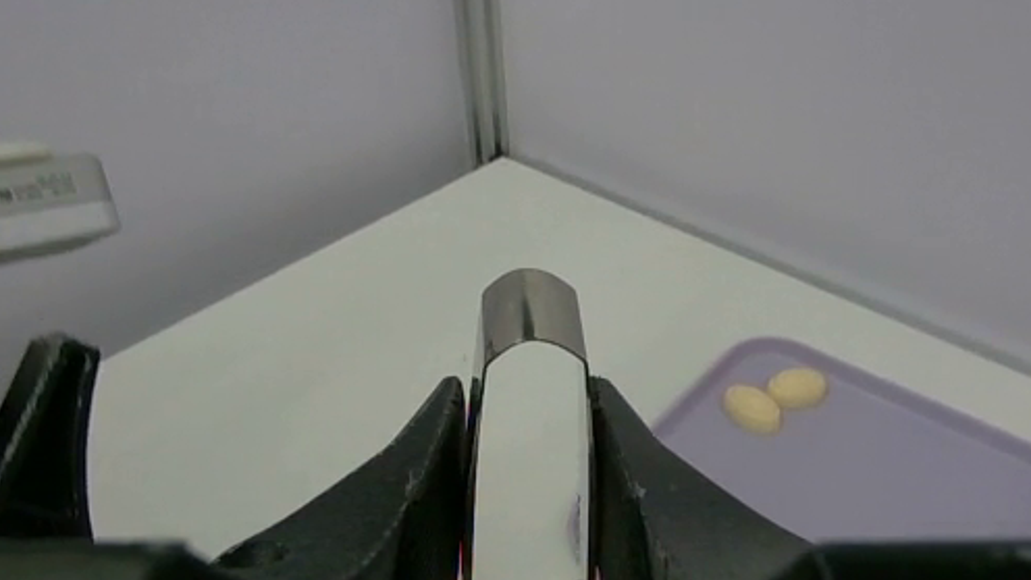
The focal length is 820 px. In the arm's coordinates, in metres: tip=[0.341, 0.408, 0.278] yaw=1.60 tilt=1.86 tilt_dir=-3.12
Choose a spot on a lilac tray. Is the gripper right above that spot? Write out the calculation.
Lilac tray: pixel (871, 464)
Spot straight below the gripper: below the picture
Gap right in the picture ≈ 0.186 m
Gap up in the picture ≈ 0.218 m
Picture right, in the arm's axes = (cos(yaw), sin(yaw)) = (cos(1.60), sin(1.60)) = (-0.029, 1.000)
Picture up, in the arm's axes = (-sin(yaw), cos(yaw)) = (-1.000, -0.029)
Move = gap right × picture right + gap up × picture up = 0.186 × (-0.029, 1.000) + 0.218 × (-1.000, -0.029) = (-0.223, 0.180) m
New position = tip + move = (0.341, 0.408) + (-0.223, 0.180) = (0.118, 0.588) m
Distance to move = √((-0.223)² + 0.180²) = 0.287 m
Lined up (within 0.02 m)? 0.287 ≥ 0.02, so no
